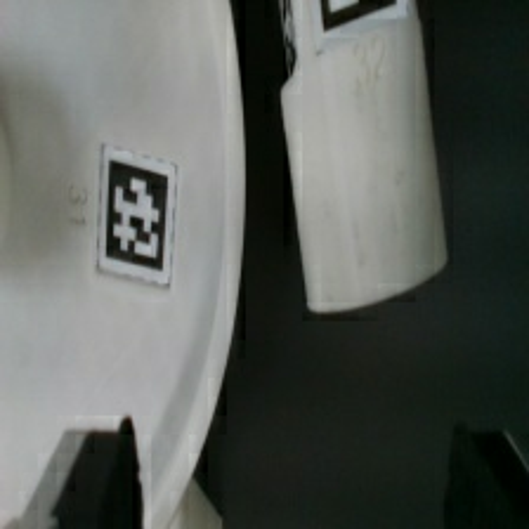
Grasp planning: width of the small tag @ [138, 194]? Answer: 2.5 cm.
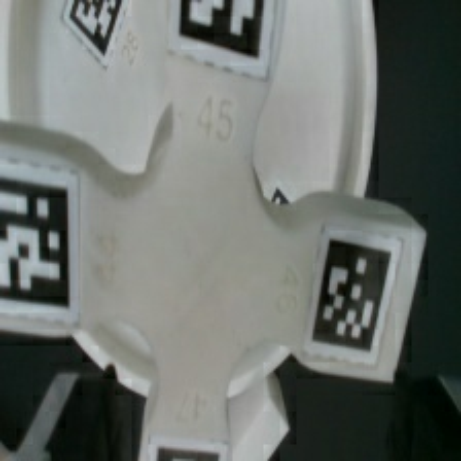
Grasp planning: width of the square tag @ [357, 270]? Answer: 2.3 cm.
